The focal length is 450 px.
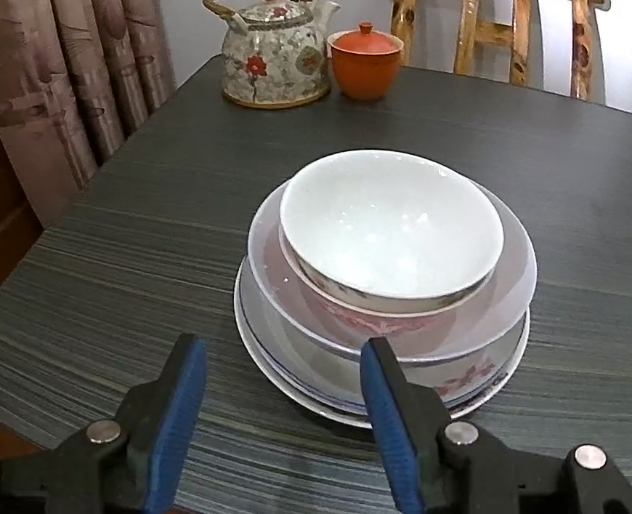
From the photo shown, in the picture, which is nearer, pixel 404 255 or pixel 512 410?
pixel 404 255

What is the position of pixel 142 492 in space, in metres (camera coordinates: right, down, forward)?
(-0.029, 0.042, 0.066)

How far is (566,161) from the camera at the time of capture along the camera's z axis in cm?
43.1

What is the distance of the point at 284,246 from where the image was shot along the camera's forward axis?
0.671ft

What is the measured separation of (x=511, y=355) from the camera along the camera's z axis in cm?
22.4

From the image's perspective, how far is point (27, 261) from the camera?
12.48 inches

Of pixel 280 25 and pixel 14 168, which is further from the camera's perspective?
pixel 14 168

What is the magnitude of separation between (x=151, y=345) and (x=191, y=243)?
9.6 cm

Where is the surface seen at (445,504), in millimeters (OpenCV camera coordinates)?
(24, 44, 68)

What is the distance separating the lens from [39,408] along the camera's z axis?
0.231 meters

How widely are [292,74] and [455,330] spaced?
370 mm

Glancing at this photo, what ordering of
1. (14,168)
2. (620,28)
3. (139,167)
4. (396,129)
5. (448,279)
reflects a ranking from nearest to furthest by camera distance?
(448,279), (139,167), (396,129), (620,28), (14,168)

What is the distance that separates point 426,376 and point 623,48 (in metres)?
0.800

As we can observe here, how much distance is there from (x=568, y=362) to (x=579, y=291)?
0.069 metres

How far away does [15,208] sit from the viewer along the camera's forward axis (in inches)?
32.11

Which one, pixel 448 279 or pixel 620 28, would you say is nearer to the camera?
pixel 448 279

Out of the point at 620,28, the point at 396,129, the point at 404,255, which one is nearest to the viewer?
the point at 404,255

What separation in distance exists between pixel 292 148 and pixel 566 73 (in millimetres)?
615

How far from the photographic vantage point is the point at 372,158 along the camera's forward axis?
0.249 meters

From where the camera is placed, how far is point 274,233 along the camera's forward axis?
224mm

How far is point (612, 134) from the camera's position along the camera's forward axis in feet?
1.591

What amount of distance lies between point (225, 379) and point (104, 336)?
9.1 centimetres

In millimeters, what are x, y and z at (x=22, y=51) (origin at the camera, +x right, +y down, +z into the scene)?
(-497, -343, 575)
